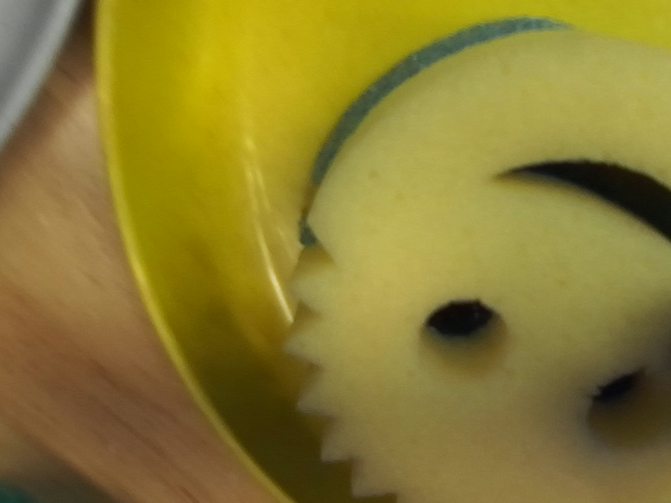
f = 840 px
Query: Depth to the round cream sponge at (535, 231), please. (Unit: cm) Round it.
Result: 14 centimetres.
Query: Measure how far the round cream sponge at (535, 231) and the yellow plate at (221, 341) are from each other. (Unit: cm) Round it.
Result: 7 centimetres.
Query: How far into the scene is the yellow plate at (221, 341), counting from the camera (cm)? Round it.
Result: 17 centimetres.
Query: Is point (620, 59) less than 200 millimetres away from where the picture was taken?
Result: Yep.
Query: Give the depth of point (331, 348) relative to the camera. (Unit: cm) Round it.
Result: 15 centimetres.
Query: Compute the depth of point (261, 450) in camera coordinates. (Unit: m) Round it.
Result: 0.17 metres.
